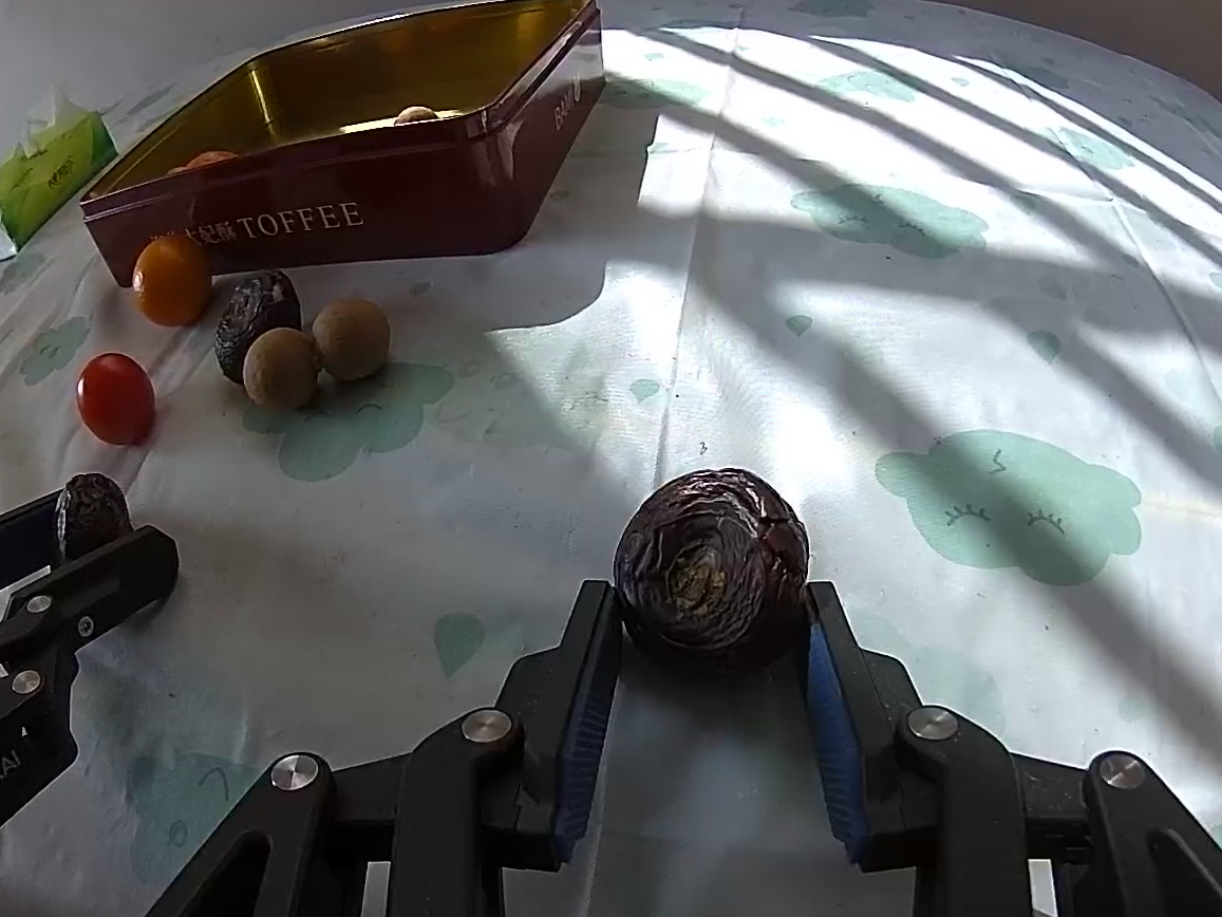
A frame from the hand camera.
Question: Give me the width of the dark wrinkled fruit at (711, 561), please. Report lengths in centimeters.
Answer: ~3.4 cm.

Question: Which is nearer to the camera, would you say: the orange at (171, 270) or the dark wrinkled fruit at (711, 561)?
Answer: The dark wrinkled fruit.

